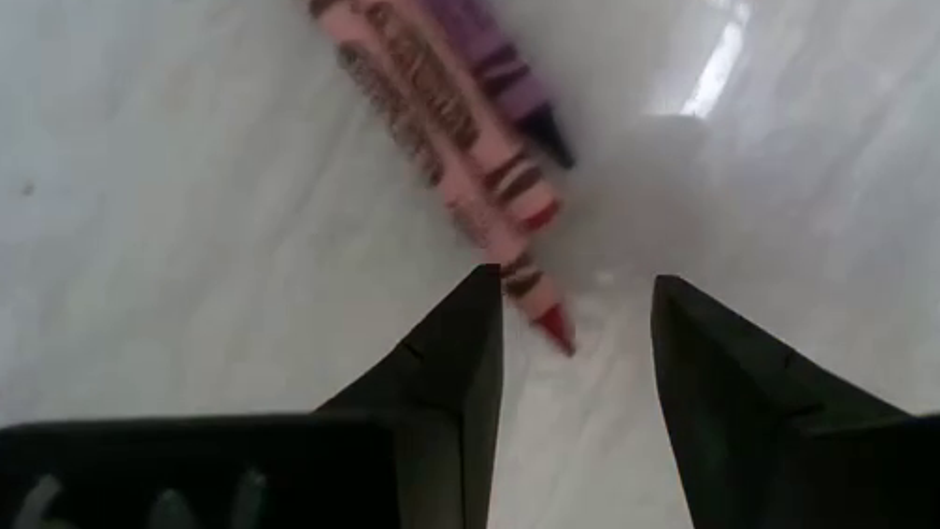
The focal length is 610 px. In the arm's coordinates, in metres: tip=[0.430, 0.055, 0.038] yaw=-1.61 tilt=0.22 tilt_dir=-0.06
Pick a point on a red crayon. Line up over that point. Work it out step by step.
Red crayon: pixel (512, 243)
Spot straight below the gripper: (569, 283)
Error right in the picture: about -0.011 m
Error up in the picture: about 0.010 m
Picture right, in the arm's axes = (cos(yaw), sin(yaw)) = (cos(-1.61), sin(-1.61)) = (-0.039, -0.999)
Picture up, in the arm's axes = (-sin(yaw), cos(yaw)) = (0.999, -0.039)
Move = error right * picture right + error up * picture up = -0.011 * (-0.039, -0.999) + 0.010 * (0.999, -0.039) = (0.010, 0.011) m
Goal = tip + move = (0.430, 0.055) + (0.010, 0.011) = (0.440, 0.066) m
Distance to move = sqrt(0.010^2 + 0.011^2) = 0.015 m
Already lined up (within 0.02 m)? 0.015 < 0.02, so yes
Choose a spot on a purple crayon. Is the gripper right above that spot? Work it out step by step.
Purple crayon: pixel (441, 0)
Spot straight below the gripper: (569, 283)
Error right in the picture: about -0.024 m
Error up in the picture: about 0.053 m
Picture right, in the arm's axes = (cos(yaw), sin(yaw)) = (cos(-1.61), sin(-1.61)) = (-0.039, -0.999)
Picture up, in the arm's axes = (-sin(yaw), cos(yaw)) = (0.999, -0.039)
Move = error right * picture right + error up * picture up = -0.024 * (-0.039, -0.999) + 0.053 * (0.999, -0.039) = (0.054, 0.022) m
Goal = tip + move = (0.430, 0.055) + (0.054, 0.022) = (0.484, 0.077) m
Distance to move = sqrt(0.054^2 + 0.022^2) = 0.058 m
Lined up (within 0.02 m)? 0.058 >= 0.02, so no
